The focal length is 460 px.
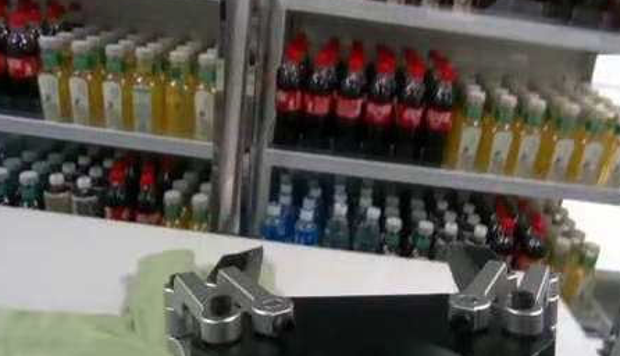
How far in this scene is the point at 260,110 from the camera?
1059mm

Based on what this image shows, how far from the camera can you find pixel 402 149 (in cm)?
107.7

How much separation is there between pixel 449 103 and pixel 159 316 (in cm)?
80.2

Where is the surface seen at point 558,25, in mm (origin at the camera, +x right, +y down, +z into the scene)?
(543, -333, 949)

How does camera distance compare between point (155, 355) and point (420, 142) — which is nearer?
point (155, 355)

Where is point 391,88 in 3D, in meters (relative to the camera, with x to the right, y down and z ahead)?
(0.187, -0.205, 1.034)

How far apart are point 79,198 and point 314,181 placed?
23.16 inches

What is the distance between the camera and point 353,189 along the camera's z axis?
4.173 ft

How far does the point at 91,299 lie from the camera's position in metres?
0.46

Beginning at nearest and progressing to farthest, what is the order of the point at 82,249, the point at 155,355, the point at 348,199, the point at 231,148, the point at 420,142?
the point at 155,355 < the point at 82,249 < the point at 231,148 < the point at 420,142 < the point at 348,199

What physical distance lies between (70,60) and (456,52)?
1007mm

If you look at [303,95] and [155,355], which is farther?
[303,95]

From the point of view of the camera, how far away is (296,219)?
3.891ft

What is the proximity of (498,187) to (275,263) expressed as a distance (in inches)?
27.96

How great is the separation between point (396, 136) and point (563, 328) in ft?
2.13

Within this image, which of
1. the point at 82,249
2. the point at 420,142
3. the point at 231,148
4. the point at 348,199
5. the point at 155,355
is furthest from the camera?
the point at 348,199

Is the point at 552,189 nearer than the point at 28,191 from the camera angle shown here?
Yes

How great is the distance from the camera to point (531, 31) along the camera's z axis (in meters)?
0.95

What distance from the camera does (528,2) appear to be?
37.93 inches

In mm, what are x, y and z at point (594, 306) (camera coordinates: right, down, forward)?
(737, 333, 1149)

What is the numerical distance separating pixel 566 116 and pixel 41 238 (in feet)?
3.37

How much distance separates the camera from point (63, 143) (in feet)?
4.52

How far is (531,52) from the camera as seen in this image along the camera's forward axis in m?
1.29
